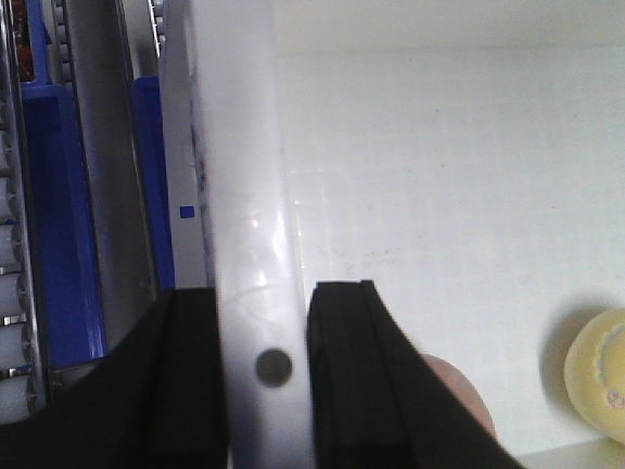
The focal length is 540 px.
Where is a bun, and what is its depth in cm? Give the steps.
Pixel: (599, 377)
Edge pixels: (594, 317), (594, 428)
Span in the image = 428 − 317 = 111 px
Real span ≈ 6.4 cm
Distance = focal length × real span / span in the image = 540 × 6.4 / 111 = 31.1 cm
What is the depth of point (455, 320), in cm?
33.4
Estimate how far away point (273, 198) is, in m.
0.088
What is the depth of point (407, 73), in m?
0.343
